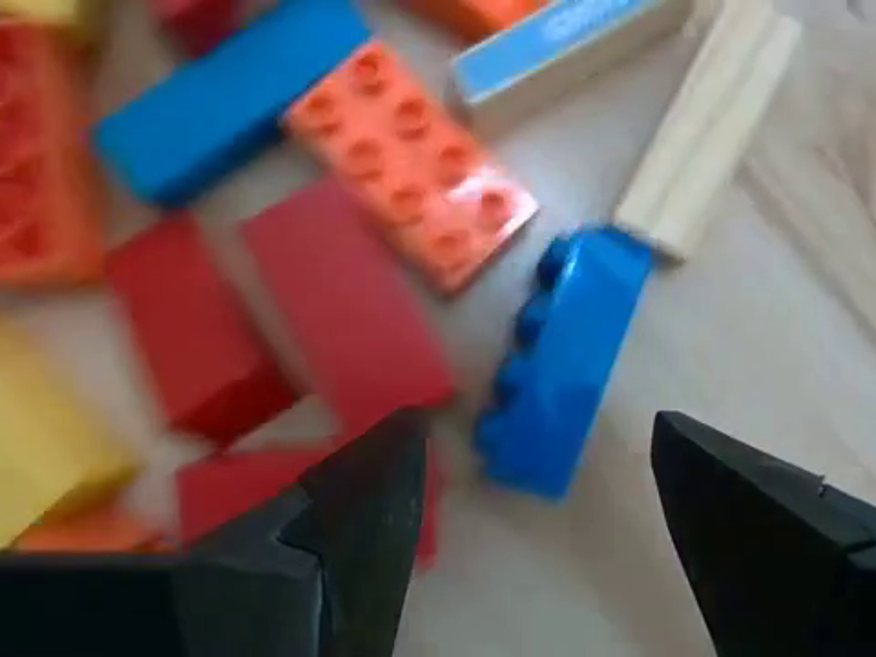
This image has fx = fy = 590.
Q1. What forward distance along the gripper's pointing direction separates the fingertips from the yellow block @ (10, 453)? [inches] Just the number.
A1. 0.8

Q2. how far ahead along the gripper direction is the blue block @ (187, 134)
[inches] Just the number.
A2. 2.7

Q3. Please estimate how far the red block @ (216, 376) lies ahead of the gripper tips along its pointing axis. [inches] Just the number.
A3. 1.4

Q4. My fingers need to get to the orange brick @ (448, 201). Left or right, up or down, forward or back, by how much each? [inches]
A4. left: 0.9, then up: 1.3, then forward: 2.3

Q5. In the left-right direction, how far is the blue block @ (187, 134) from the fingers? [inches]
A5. left: 3.6

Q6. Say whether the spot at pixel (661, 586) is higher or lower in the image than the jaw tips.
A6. lower

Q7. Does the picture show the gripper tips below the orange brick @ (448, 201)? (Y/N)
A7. Y

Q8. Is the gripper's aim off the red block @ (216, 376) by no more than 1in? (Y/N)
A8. N

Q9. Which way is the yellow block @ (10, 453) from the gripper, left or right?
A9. left

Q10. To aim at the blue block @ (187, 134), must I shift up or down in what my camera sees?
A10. up

